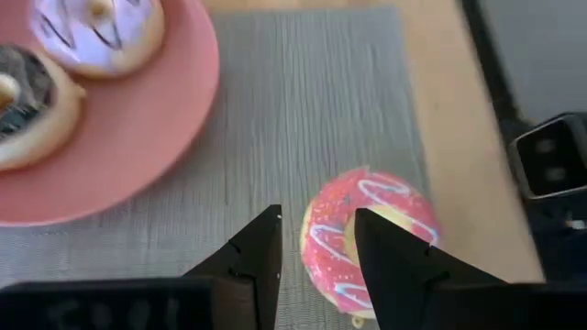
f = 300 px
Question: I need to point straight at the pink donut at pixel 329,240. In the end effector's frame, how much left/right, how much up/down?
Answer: Right: 0.9 cm, then down: 4.4 cm

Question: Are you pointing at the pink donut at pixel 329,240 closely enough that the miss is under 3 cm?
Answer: Nope

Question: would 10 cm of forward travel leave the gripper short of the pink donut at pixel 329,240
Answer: Nope

